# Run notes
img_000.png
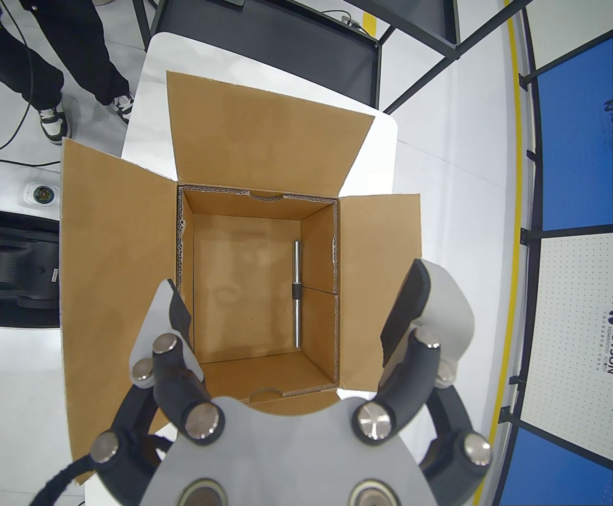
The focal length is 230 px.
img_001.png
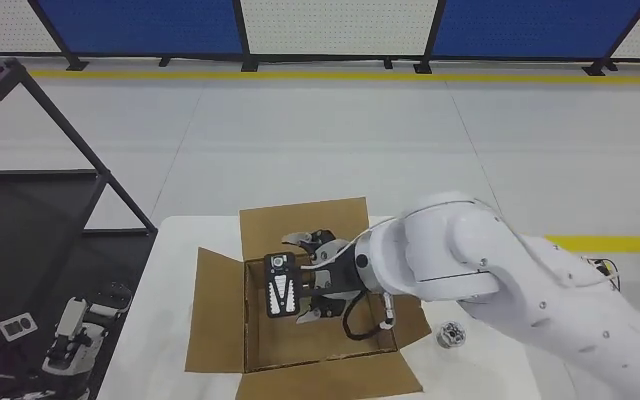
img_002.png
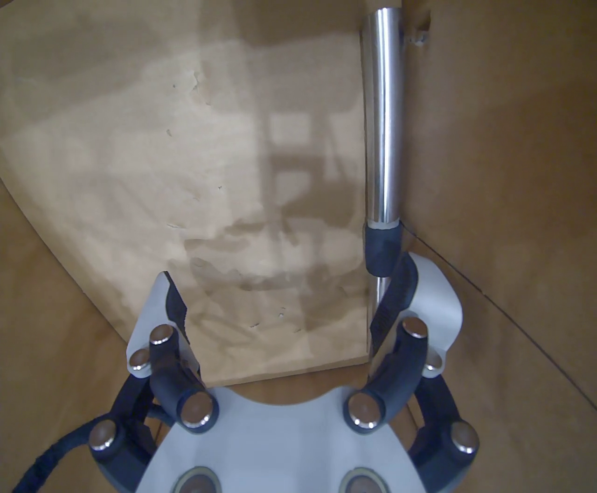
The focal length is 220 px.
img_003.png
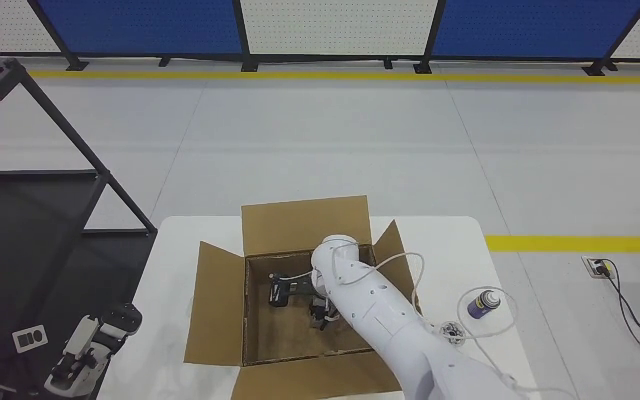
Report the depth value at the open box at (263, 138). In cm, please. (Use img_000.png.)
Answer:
Its depth is about 26.6 centimeters.
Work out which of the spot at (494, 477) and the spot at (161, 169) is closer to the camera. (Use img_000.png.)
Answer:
The spot at (161, 169), I think.
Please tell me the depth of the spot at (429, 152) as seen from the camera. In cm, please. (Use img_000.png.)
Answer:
145.3 centimeters.
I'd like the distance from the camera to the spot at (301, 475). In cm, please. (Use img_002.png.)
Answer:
Roughly 5.2 centimeters.
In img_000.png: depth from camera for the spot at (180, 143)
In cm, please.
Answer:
25.7 centimeters from the camera.
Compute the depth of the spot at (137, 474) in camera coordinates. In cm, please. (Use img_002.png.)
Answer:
Roughly 6.2 centimeters from the viewpoint.
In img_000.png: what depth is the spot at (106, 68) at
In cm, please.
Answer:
Approximately 69.7 centimeters.
